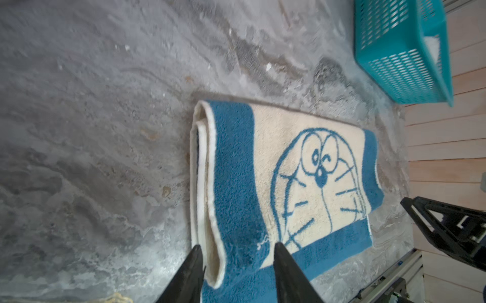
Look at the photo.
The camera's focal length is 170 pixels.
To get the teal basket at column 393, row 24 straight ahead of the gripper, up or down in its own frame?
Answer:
Up.
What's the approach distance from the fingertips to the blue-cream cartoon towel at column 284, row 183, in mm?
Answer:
96 millimetres.
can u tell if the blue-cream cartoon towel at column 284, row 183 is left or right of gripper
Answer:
Right.
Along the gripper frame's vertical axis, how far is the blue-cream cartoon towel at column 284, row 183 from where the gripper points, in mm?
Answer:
24 millimetres down.
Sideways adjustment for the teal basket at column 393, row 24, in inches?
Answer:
11.1 inches to the right.
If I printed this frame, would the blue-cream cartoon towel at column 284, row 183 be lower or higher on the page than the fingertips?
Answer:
Higher.
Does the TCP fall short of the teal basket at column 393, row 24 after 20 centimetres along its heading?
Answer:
Yes.
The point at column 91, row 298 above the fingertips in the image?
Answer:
No.
